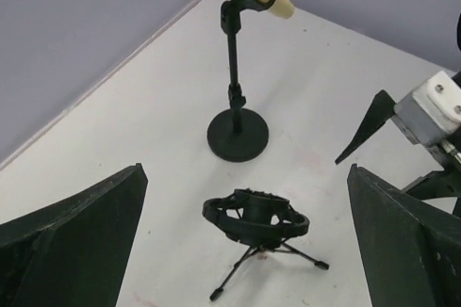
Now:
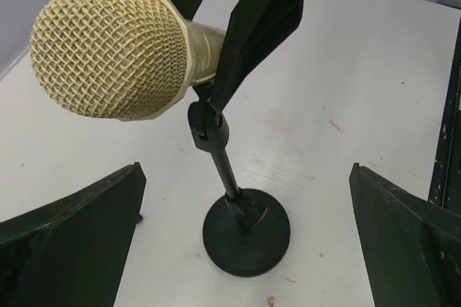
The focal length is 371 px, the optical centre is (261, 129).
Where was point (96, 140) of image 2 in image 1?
[160, 155]
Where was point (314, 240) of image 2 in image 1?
[330, 272]
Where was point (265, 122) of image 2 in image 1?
[303, 163]
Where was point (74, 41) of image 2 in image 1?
moved
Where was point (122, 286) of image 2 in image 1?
[165, 280]
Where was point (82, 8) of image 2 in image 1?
moved
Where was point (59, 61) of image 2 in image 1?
moved
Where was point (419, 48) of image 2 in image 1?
hidden
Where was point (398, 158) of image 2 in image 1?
hidden
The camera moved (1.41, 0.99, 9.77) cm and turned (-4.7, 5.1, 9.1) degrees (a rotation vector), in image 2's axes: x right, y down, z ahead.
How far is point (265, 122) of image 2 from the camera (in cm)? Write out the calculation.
In image 1: (303, 163)
Lens distortion: small
Corrected for the turn = (303, 163) rotated by (4.7, -5.1, -9.1) degrees = (272, 128)
Disparity in x = 272 - 265 = 7 px, too small to triangulate
Estimated depth ≈ 58.1 cm
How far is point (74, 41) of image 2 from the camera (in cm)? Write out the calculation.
In image 1: it moved, so can't triangulate
Estimated depth ≈ 11.3 cm
